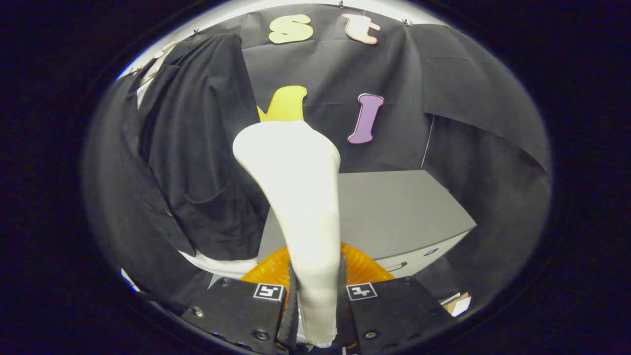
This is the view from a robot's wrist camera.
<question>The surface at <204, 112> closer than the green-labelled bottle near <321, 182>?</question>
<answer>I don't see a green-labelled bottle.</answer>
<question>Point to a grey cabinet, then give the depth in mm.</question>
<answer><394, 212>, 347 mm</answer>
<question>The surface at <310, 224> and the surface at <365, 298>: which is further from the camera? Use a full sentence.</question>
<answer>Given the surface at <310, 224> and the surface at <365, 298>, the farther one from the lens is the surface at <310, 224>.</answer>
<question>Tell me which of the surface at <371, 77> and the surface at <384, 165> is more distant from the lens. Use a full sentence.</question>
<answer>Measured from the camera, the farther of the surface at <371, 77> and the surface at <384, 165> is the surface at <384, 165>.</answer>
